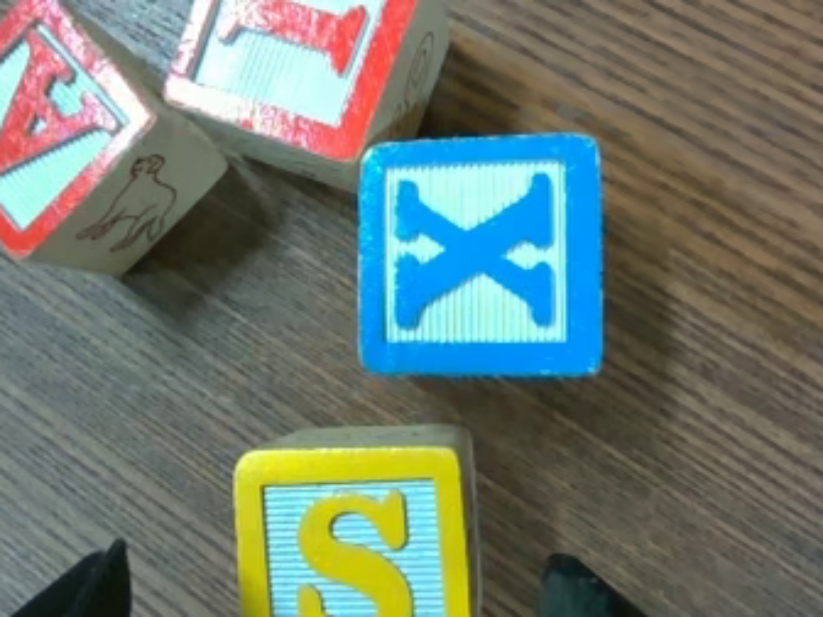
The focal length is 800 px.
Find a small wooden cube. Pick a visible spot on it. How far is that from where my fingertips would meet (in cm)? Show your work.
Where the fingertips would meet: at (331, 592), depth ≈ 9.5 cm
Small wooden cube: at (358, 574), depth ≈ 10.0 cm
Forward = object depth - fingertip depth = 10.0 - 9.5 = 0.5 cm
Right of the fingertips ≈ 0.3 cm
Down from the fingertips ≈ 0.0 cm
Distance = sqrt(forward^2 + right^2 + down^2) = sqrt(0.5^2 + 0.3^2 + 0.0^2) = 0.6 cm
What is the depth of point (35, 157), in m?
0.11
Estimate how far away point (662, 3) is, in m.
0.12
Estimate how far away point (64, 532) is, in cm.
14.3
